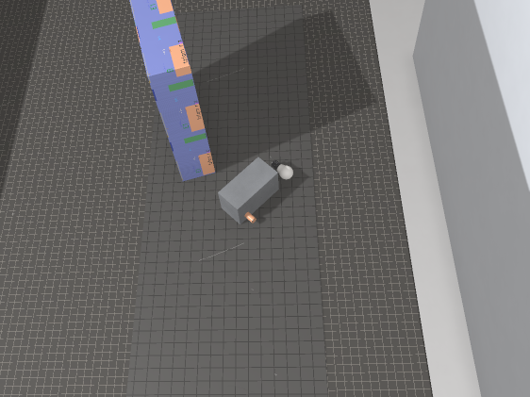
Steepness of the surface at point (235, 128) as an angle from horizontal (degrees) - 0 deg
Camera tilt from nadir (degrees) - 29 deg
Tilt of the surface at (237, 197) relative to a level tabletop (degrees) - 0 deg
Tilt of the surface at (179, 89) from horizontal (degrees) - 90 deg
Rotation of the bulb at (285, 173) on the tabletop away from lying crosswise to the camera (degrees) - 43 deg
